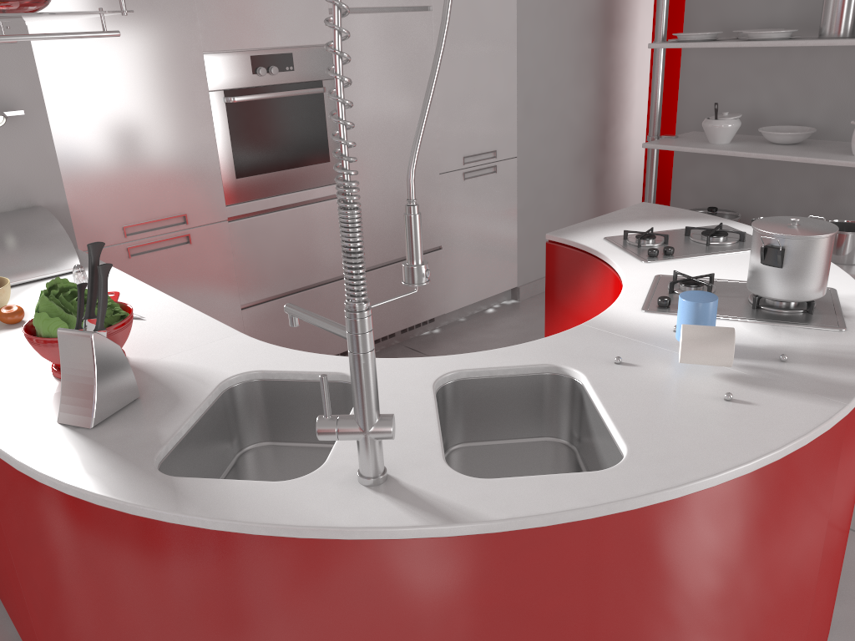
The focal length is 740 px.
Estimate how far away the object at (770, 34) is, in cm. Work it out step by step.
Opposite edges: (737, 33), (796, 32)
Physical span ≈ 27.9 cm
Apparent span = √((796 - 737)² + (33 - 32)²) = 59 px
Distance = focal length × physical span / apparent span = 740 × 27.9 / 59 = 349.9 cm
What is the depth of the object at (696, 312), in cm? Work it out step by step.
Opposite edges: (679, 294), (679, 340)
Physical span ≈ 10.2 cm
Apparent span = 340 - 294 = 46 px
Distance = focal length × physical span / apparent span = 740 × 10.2 / 46 = 164.1 cm
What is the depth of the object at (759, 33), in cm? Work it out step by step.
Opposite edges: (736, 34), (790, 33)
Physical span ≈ 27.7 cm
Apparent span = √((790 - 736)² + (34 - 33)²) = 54 px
Distance = focal length × physical span / apparent span = 740 × 27.7 / 54 = 379.6 cm
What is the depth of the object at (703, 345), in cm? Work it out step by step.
Opposite edges: (679, 345), (734, 345)
Physical span ≈ 11.3 cm
Apparent span = 734 - 679 = 55 px
Distance = focal length × physical span / apparent span = 740 × 11.3 / 55 = 152.0 cm
